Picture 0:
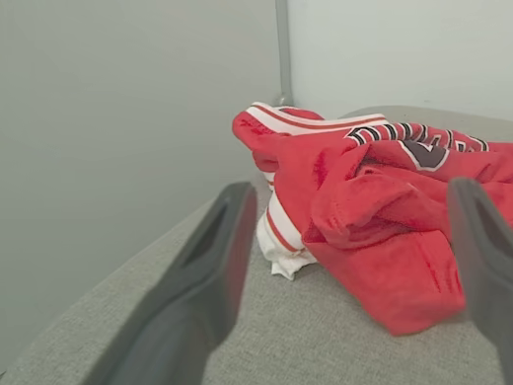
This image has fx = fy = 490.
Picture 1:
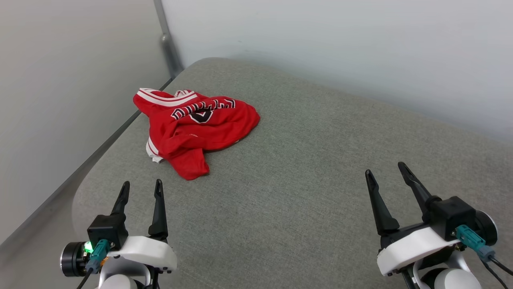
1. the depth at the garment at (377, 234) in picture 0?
about 28.1 cm
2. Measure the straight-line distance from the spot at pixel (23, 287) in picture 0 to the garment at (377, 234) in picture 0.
about 53.6 cm
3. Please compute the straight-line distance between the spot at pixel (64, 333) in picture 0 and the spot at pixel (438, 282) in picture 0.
about 24.0 cm
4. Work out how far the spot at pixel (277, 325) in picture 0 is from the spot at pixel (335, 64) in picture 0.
about 64.1 cm
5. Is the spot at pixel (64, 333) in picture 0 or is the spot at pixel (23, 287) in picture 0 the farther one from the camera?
the spot at pixel (23, 287) in picture 0
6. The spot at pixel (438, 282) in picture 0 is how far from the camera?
about 26.1 cm
